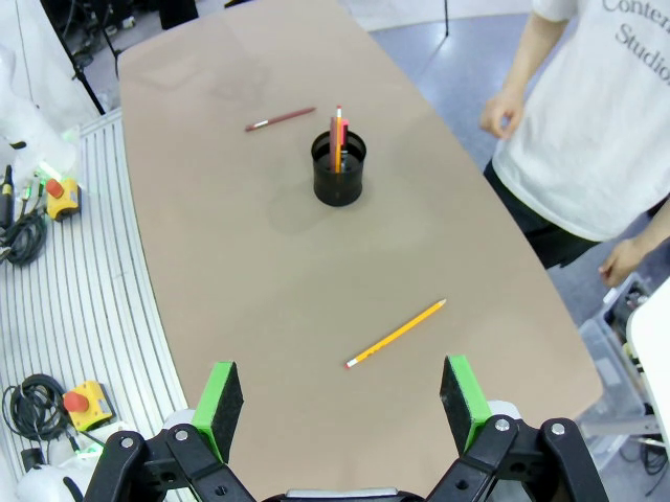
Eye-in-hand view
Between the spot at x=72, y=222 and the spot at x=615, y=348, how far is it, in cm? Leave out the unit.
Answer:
192
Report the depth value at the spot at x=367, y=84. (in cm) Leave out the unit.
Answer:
73
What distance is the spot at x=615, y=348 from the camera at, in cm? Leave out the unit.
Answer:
126
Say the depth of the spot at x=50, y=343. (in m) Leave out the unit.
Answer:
0.66
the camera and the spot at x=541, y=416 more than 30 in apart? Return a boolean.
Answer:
false
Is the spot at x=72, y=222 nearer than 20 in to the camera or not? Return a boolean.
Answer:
false
